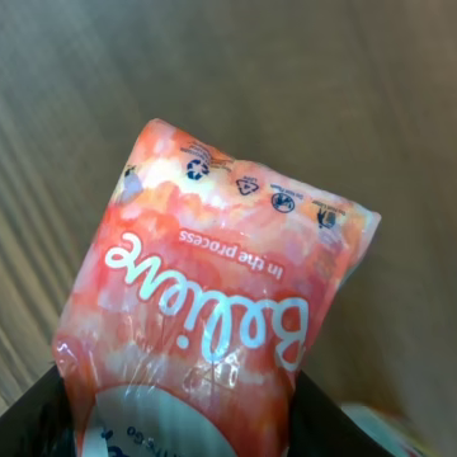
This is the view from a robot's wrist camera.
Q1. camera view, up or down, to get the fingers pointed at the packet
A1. up

